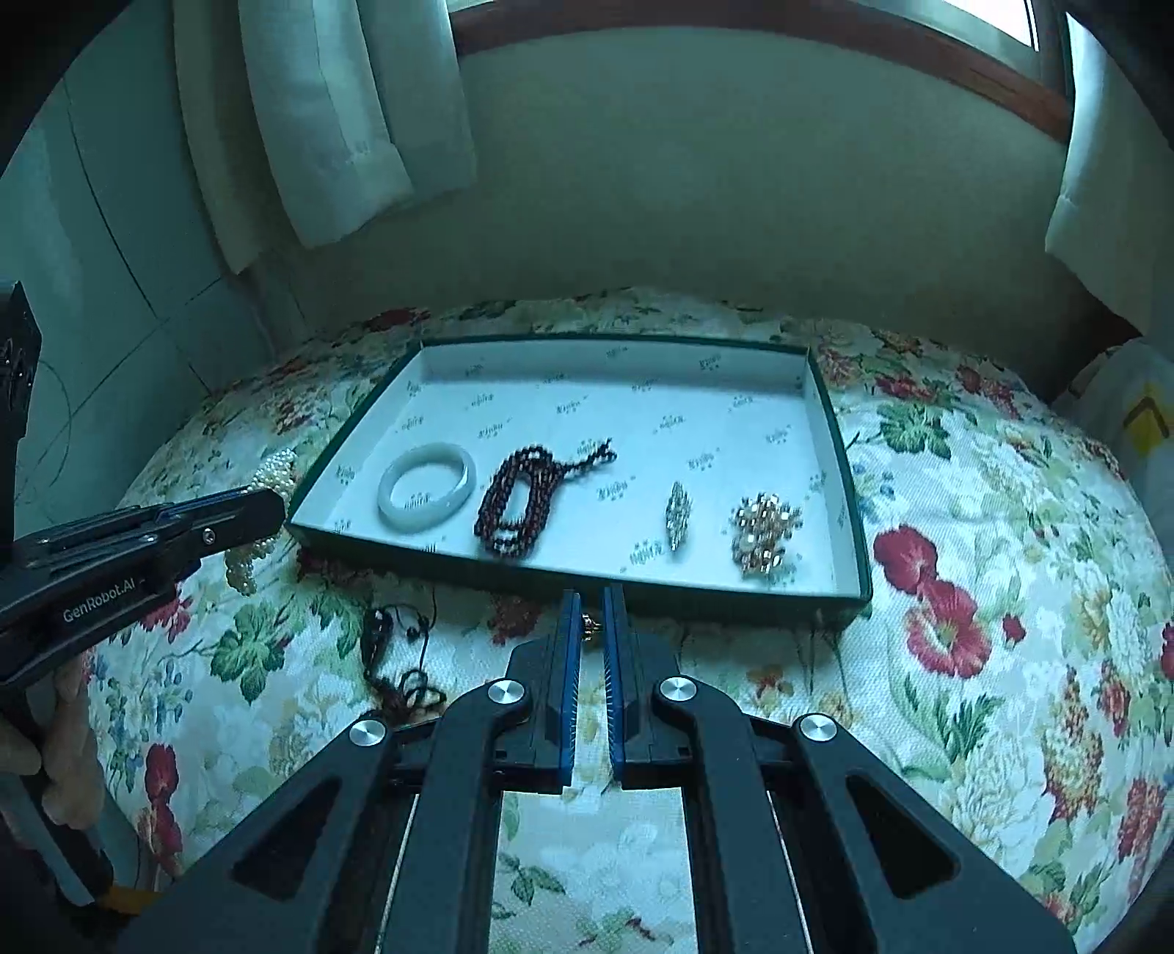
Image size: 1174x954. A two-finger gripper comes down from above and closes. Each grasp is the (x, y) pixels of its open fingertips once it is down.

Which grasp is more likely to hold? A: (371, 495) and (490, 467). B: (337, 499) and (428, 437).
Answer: A

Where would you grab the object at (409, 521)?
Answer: [[370, 519], [486, 456]]

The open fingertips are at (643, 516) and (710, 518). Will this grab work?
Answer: Yes

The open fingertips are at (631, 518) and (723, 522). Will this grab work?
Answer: Yes

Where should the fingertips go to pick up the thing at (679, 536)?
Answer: [[646, 519], [708, 522]]

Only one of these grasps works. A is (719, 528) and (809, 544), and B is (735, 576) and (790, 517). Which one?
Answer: A

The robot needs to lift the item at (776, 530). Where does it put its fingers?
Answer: [[715, 526], [813, 545]]

